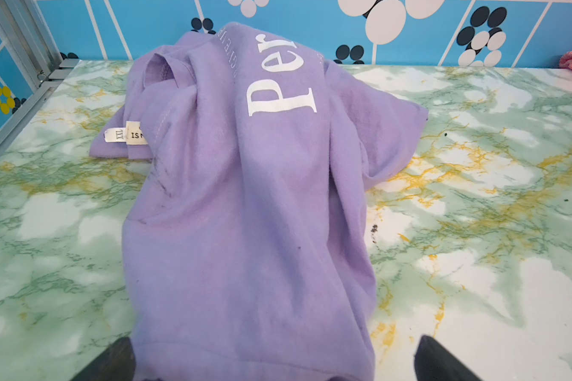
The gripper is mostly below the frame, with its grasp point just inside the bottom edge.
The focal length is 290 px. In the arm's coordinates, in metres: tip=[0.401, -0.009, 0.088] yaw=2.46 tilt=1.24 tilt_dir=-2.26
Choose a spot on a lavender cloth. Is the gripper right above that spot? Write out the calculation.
Lavender cloth: at (251, 277)
Spot straight below the gripper: (268, 368)
Error right in the picture ~ -0.008 m
Error up in the picture ~ 0.037 m
Picture right, in the arm's axes = (cos(yaw), sin(yaw)) = (cos(2.46), sin(2.46)) = (-0.777, 0.630)
Picture up, in the arm's axes = (-sin(yaw), cos(yaw)) = (-0.630, -0.777)
Move = error right * picture right + error up * picture up = -0.008 * (-0.777, 0.630) + 0.037 * (-0.630, -0.777) = (-0.017, -0.034) m
New position = tip + move = (0.401, -0.009) + (-0.017, -0.034) = (0.384, -0.043) m
Length of the move = sqrt((-0.017)**2 + (-0.034)**2) = 0.038 m
Lined up (within 0.02 m)? 0.038 >= 0.02, so no
